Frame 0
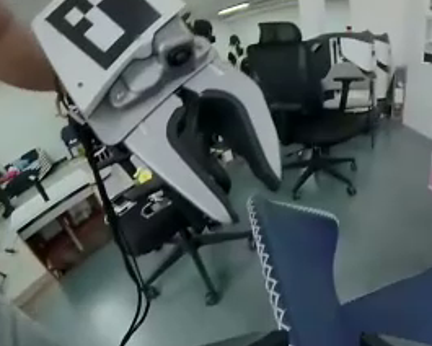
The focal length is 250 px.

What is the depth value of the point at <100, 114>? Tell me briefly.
Somewhere near 0.18 metres.

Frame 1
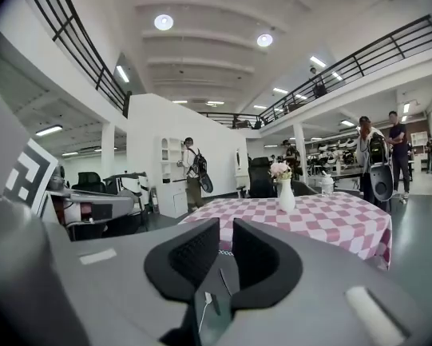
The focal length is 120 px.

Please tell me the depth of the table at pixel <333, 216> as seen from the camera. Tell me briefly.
Close to 0.45 metres.

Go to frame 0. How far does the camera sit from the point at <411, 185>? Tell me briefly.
Around 1.36 metres.

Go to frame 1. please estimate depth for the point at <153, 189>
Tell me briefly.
Somewhere near 3.02 metres.

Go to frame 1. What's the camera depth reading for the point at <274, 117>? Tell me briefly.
About 4.71 metres.

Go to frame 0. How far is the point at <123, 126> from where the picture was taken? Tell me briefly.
I'd estimate 0.18 metres.

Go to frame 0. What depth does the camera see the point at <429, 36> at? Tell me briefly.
It's 1.80 metres away.

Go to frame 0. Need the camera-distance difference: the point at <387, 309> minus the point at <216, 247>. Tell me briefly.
That's about -1.03 metres.

